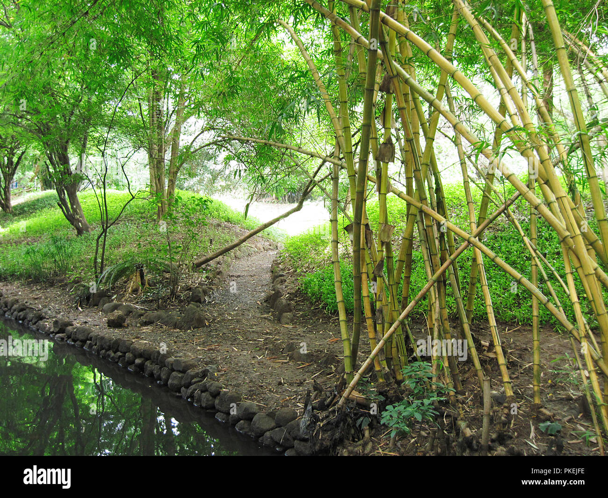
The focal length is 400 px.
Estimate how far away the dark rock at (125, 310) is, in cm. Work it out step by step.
Endpoints: (120, 305), (132, 312)
Real span ~ 17.1 cm
Span in pixels = sqrt((132 - 120)**2 + (312 - 305)**2) = 14 px
Distance from the camera = focal length * real span / span in pixels = 400 * 17.1 / 14 = 488.6 cm
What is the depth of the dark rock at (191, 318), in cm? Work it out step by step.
Endpoints: (176, 323), (206, 323)
Real span ~ 32.2 cm
Span in pixels = 206 - 176 = 30 px
Distance from the camera = focal length * real span / span in pixels = 400 * 32.2 / 30 = 429.3 cm
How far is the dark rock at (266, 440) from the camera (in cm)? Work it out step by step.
Endpoints: (258, 442), (275, 442)
Real span ~ 10.8 cm
Span in pixels = 275 - 258 = 17 px
Distance from the camera = focal length * real span / span in pixels = 400 * 10.8 / 17 = 254.1 cm
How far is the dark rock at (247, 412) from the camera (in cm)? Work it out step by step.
Endpoints: (236, 410), (258, 410)
Real span ~ 15.3 cm
Span in pixels = 258 - 236 = 22 px
Distance from the camera = focal length * real span / span in pixels = 400 * 15.3 / 22 = 278.2 cm
